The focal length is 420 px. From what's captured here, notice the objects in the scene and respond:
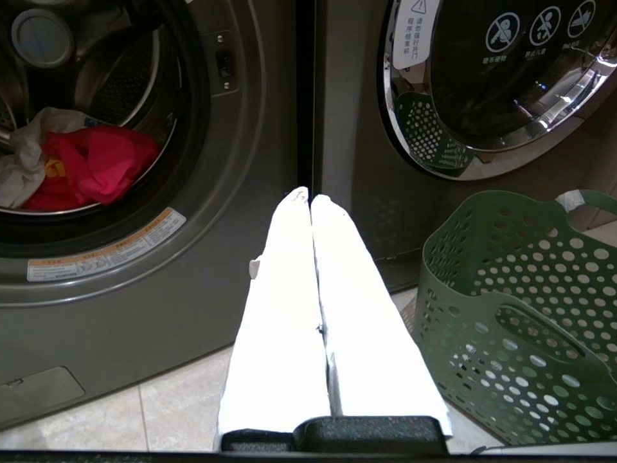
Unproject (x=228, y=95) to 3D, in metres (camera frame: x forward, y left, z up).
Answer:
(0.553, 0.107, 0.180)

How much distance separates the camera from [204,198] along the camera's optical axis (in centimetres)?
62.5

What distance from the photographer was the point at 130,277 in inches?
24.35

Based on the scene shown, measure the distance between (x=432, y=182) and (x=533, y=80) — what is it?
21.5 centimetres

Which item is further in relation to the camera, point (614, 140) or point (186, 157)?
point (614, 140)

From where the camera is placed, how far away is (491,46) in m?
0.621

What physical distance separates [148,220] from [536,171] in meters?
0.753

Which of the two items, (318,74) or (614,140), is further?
(614,140)

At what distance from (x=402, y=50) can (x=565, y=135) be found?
43.1cm

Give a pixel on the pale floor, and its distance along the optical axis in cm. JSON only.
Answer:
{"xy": [168, 411], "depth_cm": 76.1}

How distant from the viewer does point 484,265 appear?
0.848 m

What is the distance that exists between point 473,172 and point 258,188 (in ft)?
1.269

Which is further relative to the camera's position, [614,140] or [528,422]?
[614,140]

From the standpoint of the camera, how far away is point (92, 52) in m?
0.880

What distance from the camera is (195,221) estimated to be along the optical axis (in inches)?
24.93

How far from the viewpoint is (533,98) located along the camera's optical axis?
72.8 centimetres

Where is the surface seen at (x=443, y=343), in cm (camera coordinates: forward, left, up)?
(67.4, -20.7, -17.5)

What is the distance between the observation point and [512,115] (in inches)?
28.83
